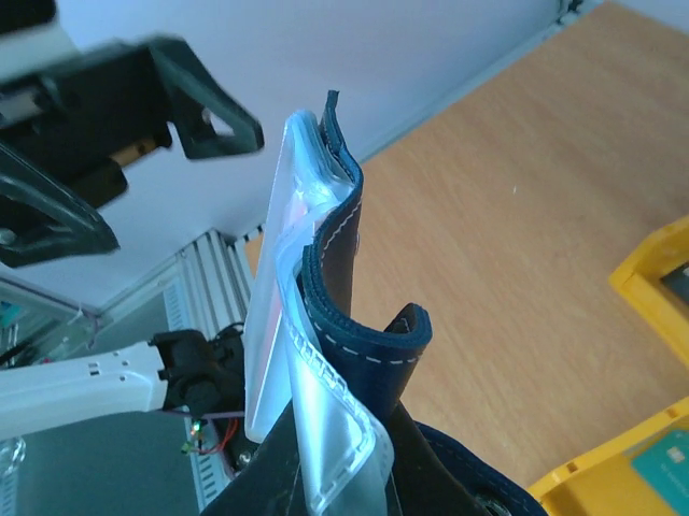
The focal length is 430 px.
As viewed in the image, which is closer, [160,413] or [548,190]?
[548,190]

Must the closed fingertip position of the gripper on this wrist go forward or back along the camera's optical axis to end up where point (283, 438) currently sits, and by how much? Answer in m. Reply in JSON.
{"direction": "back", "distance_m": 0.029}

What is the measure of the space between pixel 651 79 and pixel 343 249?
662 mm

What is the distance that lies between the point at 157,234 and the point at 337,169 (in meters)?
0.71

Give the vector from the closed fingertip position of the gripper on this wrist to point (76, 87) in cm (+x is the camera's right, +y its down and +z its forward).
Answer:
(-12.4, -11.2, 10.0)

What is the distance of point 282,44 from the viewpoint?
1.899 feet

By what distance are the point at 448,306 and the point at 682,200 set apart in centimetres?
28.5

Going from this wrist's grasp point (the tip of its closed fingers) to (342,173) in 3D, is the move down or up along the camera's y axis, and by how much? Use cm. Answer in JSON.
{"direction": "up", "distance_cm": 5.2}

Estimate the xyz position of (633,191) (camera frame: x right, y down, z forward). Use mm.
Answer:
(345, -75, 495)

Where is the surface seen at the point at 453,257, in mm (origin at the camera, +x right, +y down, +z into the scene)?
(147, 3, 555)

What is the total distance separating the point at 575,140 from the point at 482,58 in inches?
10.08

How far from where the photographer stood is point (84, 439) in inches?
26.40

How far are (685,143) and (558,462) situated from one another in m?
0.40

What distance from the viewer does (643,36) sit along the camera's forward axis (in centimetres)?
58.7

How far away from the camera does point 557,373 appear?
443 millimetres

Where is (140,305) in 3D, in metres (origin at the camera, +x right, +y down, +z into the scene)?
(-0.364, 0.092, 0.763)

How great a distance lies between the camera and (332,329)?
0.203 ft

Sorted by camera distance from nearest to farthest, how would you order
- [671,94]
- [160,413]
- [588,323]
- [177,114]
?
[177,114] < [588,323] < [671,94] < [160,413]

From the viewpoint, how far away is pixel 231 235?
0.80 meters

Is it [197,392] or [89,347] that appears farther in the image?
[89,347]

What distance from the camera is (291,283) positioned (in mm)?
74

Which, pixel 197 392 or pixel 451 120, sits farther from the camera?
pixel 451 120

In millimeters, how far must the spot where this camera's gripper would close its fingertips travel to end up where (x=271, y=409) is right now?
33

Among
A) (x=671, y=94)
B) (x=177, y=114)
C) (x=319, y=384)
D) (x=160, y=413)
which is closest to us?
(x=319, y=384)

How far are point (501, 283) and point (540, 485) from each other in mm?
226

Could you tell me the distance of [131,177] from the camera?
63.8 cm

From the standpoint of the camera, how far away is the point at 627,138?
52.9 cm
